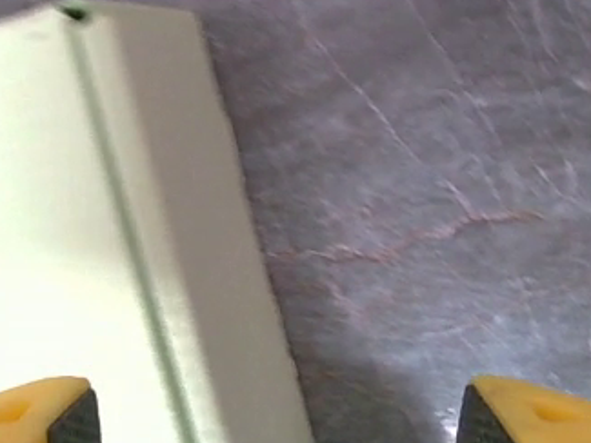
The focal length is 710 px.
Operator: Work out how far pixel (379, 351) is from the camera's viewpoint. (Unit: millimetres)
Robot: 154
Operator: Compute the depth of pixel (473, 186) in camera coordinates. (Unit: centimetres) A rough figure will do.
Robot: 14
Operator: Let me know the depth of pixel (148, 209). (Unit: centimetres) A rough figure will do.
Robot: 11
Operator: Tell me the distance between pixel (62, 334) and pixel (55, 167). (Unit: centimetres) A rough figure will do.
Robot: 3
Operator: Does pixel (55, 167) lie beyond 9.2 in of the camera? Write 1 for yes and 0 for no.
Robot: 0
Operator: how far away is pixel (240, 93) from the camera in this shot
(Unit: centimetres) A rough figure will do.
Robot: 15
